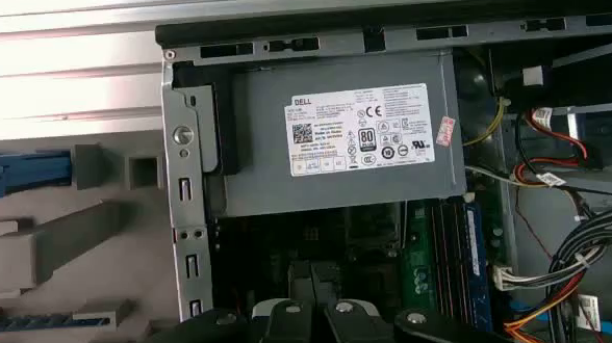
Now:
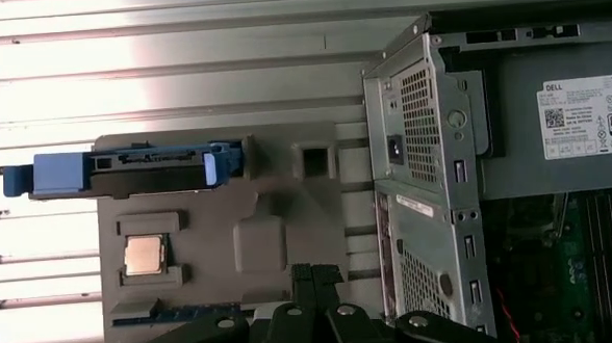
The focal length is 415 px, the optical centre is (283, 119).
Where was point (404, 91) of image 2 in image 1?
hidden
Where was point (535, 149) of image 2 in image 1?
[281, 165]
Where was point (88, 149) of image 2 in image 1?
out of view
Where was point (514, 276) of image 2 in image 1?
[357, 287]
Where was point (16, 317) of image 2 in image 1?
out of view
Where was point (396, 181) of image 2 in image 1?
hidden
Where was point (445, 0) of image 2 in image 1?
[299, 5]
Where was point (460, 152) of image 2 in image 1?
[186, 169]
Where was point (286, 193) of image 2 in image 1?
[131, 202]
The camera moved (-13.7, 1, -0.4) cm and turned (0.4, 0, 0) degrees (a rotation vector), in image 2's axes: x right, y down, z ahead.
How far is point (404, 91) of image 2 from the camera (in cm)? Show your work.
Match in image 1: hidden, so can't triangulate
Depth ≈ 30.6 cm
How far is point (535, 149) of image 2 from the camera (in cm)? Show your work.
Match in image 1: (281, 165)
Lens distortion: small
Corrected for the turn = (281, 165) rotated by (-0.4, 0, 0) degrees = (281, 168)
Disparity in x = 281 − 535 = -254 px
Pixels from centre = 281 − 283 = -2 px
Depth = (focal length × move right − pixels from centre × move ahead) ÷ disparity = (415 × (-13.7) − (-2) × (-0.4)) ÷ (-254) = (-5685.5 − 0.8) ÷ (-254) = -5686.3 ÷ (-254) = 22.4 cm
